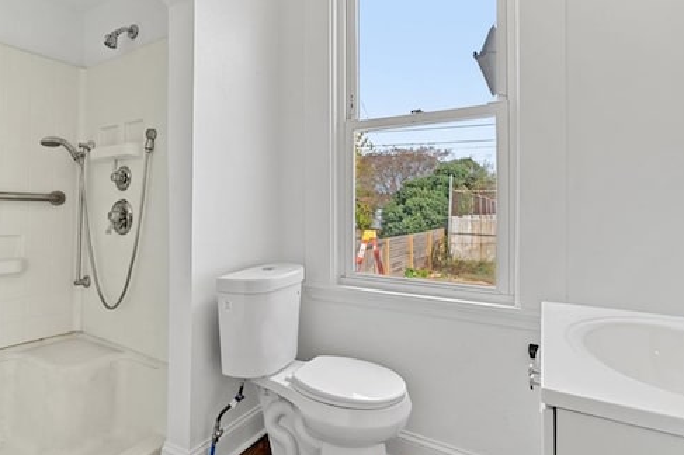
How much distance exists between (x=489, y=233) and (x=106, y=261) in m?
2.03

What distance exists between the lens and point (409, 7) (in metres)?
1.70

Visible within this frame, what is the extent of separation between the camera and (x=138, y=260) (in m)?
2.04

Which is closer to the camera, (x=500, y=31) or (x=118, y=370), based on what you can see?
(x=500, y=31)

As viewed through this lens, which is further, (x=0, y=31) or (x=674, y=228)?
(x=0, y=31)

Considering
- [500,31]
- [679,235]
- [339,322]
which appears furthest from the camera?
[339,322]

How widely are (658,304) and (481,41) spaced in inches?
42.3

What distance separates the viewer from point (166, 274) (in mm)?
1973

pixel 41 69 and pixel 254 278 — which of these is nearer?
pixel 254 278

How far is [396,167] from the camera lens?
174 centimetres

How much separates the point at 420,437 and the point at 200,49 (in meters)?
1.76

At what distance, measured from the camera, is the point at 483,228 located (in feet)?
5.19

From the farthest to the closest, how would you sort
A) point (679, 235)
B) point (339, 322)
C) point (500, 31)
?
point (339, 322)
point (500, 31)
point (679, 235)

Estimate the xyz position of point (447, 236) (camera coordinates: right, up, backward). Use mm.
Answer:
(417, -32, -1650)

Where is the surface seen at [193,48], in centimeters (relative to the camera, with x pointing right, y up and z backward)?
(-57, 68, -141)

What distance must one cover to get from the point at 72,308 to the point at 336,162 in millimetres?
1843

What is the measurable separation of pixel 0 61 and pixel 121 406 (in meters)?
1.91

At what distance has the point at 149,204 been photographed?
1999mm

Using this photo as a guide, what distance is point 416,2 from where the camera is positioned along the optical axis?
1690mm

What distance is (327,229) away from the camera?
1792mm

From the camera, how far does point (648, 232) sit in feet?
4.22

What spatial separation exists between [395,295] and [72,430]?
1.55 metres

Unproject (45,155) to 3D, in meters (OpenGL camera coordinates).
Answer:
(-1.72, 0.42, -2.08)
